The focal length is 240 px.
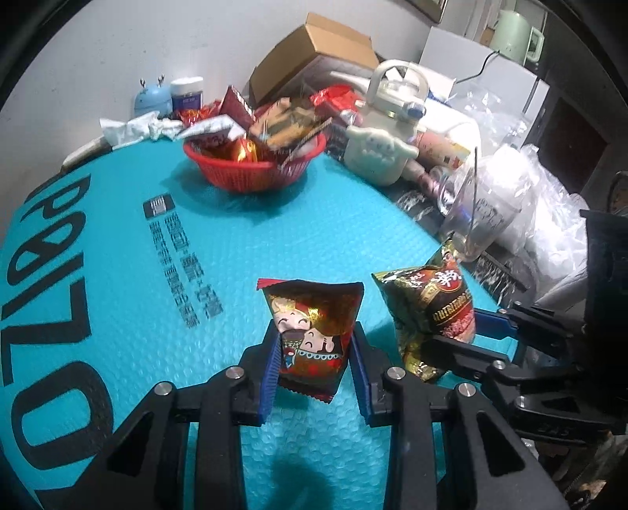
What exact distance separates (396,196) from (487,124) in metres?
0.341

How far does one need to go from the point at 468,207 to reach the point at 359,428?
0.957ft

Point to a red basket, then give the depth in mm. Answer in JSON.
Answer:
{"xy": [255, 165], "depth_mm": 217}

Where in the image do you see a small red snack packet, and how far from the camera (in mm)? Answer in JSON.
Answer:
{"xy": [312, 326], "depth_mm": 109}

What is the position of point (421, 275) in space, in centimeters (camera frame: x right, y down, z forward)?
(6.1, 0.5, 12.7)

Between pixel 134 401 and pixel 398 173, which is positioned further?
pixel 398 173

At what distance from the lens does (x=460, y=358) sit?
10.6cm

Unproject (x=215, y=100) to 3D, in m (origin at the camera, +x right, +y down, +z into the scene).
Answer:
(-0.191, -0.323, 0.362)

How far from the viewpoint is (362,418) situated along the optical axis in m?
0.150

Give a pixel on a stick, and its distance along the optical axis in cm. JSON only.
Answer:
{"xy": [475, 176], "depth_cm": 25.5}

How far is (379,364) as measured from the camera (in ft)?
0.281

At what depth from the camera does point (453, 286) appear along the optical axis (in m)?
0.125

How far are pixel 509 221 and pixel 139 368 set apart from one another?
418 mm

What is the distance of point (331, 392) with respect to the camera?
11.9cm

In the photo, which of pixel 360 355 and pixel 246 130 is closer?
pixel 360 355

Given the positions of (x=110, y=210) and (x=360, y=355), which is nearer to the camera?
(x=360, y=355)

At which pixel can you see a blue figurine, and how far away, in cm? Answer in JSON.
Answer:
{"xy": [151, 98], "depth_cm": 30.0}

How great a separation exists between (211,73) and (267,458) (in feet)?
2.197

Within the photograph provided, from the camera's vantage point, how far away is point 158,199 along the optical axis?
0.246 meters

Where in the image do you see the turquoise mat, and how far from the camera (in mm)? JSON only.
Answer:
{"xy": [118, 275], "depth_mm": 176}

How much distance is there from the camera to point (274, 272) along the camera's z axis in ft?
0.708

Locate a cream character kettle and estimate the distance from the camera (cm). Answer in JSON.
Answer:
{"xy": [389, 153], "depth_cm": 28.5}

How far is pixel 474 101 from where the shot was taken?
0.374 metres
